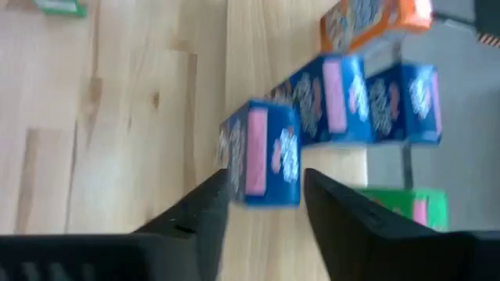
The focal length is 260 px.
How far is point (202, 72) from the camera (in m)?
0.34
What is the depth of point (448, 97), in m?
1.67
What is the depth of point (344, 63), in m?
0.20
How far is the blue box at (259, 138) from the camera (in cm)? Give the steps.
True size ≈ 7.0 cm
Endpoints: (259, 100), (259, 205)
Size in the image = 205 - 100 = 105 px
Distance = focal length × true size / size in the image = 260 × 7.0 / 105 = 17.3 cm
